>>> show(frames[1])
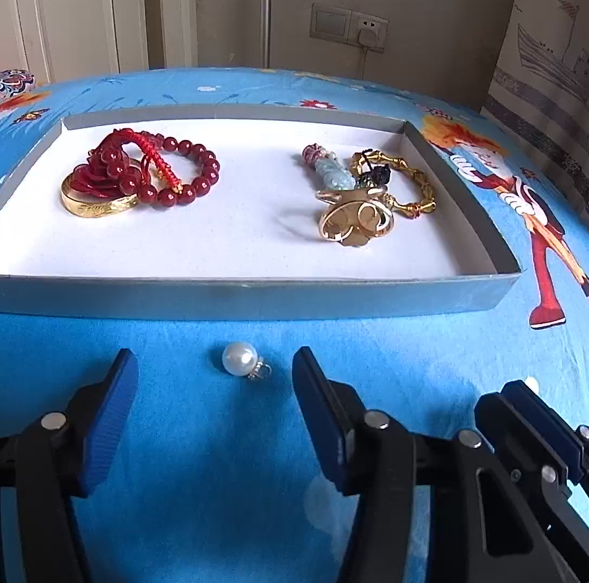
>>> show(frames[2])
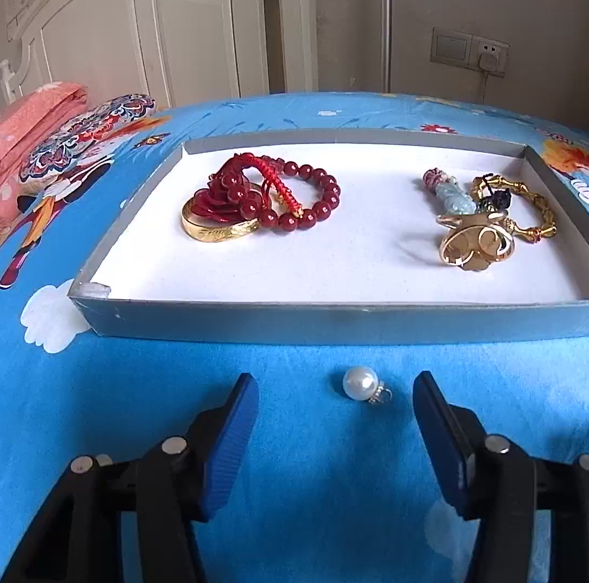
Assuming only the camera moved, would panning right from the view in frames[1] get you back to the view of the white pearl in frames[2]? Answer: no
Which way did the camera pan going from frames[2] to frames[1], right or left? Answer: right
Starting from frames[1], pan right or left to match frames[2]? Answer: left
